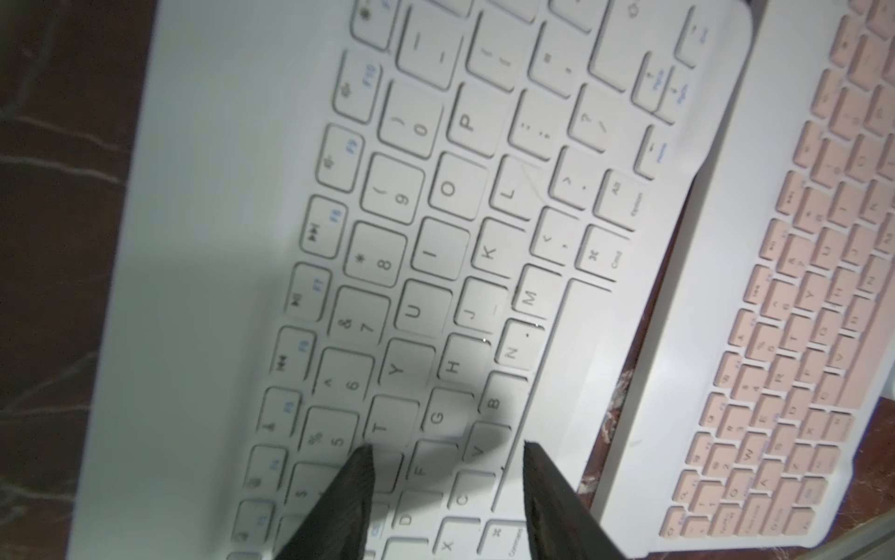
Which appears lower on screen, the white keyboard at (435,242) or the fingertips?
the fingertips
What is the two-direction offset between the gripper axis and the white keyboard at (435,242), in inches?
0.1 inches to the left, 2.3 inches up
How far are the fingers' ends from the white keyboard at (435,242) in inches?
roughly 2.4 inches
